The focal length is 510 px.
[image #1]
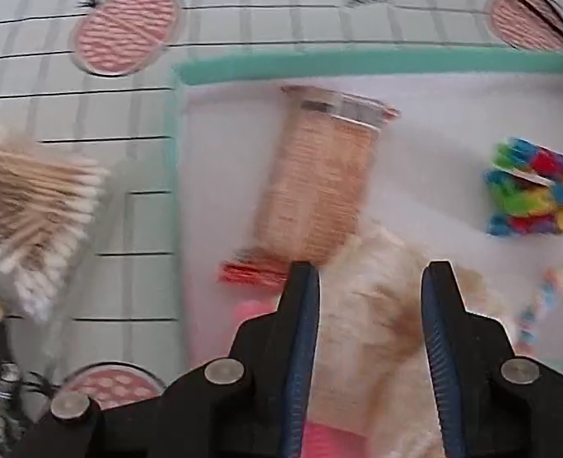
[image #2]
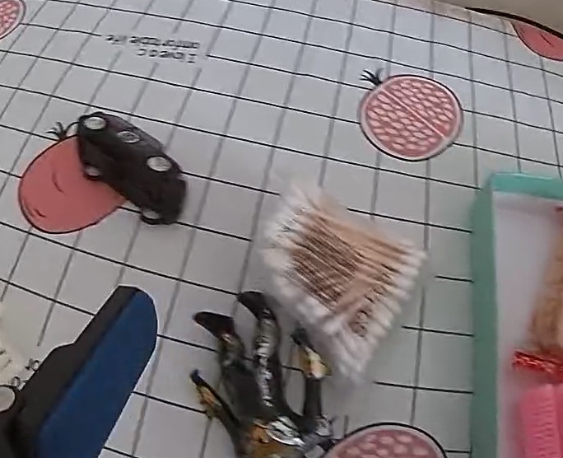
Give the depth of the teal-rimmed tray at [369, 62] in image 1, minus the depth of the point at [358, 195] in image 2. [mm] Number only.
-35
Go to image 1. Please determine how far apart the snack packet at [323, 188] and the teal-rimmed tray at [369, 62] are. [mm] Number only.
73
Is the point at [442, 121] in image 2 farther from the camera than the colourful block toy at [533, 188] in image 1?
yes
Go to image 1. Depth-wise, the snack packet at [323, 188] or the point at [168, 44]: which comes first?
snack packet at [323, 188]
